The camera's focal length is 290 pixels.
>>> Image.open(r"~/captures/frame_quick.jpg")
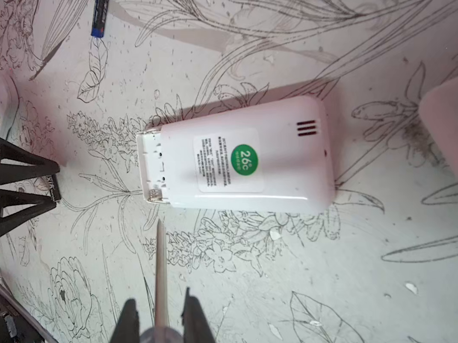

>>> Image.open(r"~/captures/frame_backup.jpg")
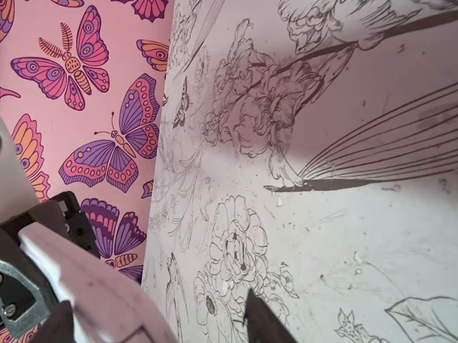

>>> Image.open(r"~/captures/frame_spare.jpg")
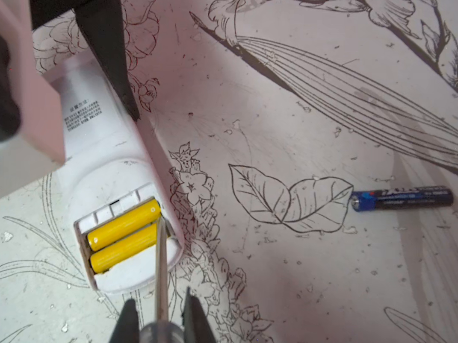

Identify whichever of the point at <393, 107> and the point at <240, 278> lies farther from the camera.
the point at <393, 107>
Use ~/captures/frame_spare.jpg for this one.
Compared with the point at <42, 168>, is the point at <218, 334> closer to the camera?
no
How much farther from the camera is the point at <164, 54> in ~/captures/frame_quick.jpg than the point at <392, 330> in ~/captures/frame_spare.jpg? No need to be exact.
4cm
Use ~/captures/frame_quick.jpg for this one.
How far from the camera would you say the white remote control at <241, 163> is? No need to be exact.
approximately 16cm
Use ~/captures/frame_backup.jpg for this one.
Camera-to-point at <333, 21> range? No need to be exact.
approximately 21cm
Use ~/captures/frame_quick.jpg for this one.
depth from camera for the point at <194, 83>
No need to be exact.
approximately 19cm
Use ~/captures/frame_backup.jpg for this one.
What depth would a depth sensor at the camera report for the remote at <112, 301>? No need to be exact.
approximately 8cm
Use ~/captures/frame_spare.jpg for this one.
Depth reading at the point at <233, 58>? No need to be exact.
approximately 20cm
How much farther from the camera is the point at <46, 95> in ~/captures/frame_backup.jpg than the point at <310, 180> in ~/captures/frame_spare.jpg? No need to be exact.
36cm
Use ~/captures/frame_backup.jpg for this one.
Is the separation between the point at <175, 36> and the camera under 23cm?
no
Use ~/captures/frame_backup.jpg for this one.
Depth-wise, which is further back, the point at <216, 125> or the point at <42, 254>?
the point at <216, 125>
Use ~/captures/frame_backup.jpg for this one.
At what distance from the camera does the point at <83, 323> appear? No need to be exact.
approximately 8cm
